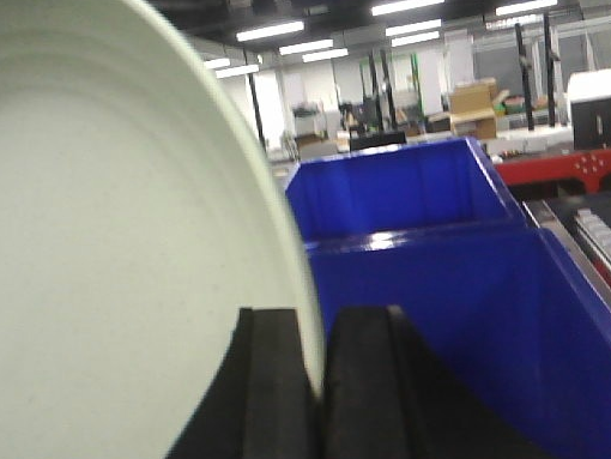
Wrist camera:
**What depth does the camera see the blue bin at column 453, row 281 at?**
Approx. 66.1 centimeters

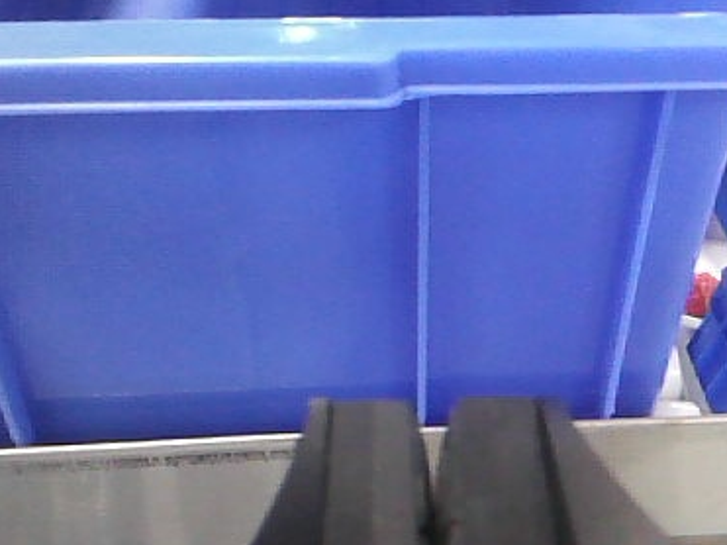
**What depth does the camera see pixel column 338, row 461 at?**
Approx. 10.1 centimeters

